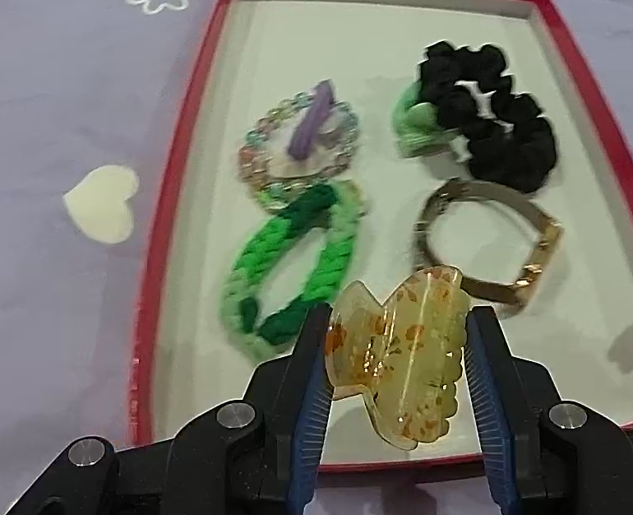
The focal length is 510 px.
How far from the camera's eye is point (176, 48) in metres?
0.27

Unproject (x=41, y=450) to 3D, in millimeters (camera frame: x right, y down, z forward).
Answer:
(-104, 74, 160)

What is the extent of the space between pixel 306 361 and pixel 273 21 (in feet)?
0.83

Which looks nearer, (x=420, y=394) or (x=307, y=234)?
(x=420, y=394)

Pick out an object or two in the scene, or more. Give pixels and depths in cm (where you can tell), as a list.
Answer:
- red-rimmed tray (177, 178): 20.9 cm
- purple beaded band (297, 145)
- metal bangle (490, 252)
- green braided band (293, 276)
- black scrunchie (490, 124): 21.7 cm

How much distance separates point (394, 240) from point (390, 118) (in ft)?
0.24

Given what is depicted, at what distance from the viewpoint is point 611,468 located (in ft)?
0.20

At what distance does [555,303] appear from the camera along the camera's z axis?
201 mm

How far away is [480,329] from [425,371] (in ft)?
0.05

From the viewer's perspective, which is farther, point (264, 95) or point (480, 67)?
point (264, 95)

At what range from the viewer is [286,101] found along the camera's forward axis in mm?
253

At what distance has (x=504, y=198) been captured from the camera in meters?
0.22

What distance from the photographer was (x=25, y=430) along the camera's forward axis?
163 mm

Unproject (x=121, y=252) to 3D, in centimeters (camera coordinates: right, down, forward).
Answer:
(-8.4, 0.0, 20.6)

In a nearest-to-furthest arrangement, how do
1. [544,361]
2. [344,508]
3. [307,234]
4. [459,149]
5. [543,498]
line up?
[543,498] < [344,508] < [544,361] < [307,234] < [459,149]

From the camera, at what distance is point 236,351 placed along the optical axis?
7.51 inches

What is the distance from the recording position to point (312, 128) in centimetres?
22.2

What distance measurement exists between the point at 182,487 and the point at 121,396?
12.4 cm
